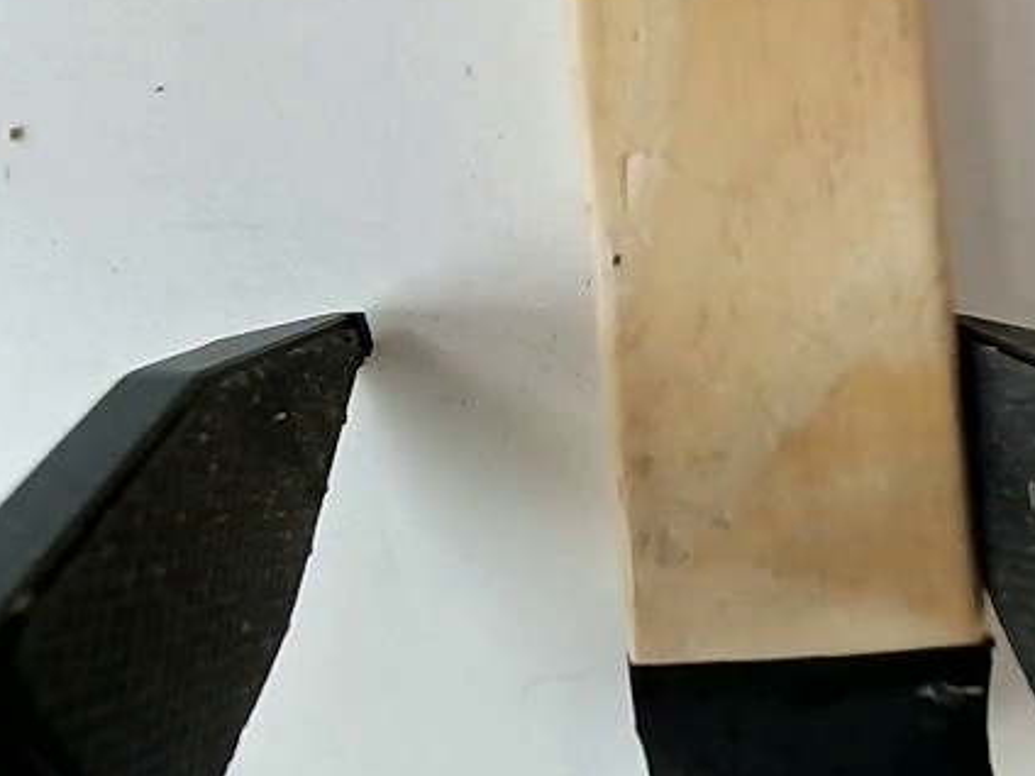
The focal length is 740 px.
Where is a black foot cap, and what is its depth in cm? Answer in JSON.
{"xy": [806, 735], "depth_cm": 8.0}
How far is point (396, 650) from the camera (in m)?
0.103
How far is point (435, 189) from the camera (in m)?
0.103
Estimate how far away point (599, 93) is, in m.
0.079
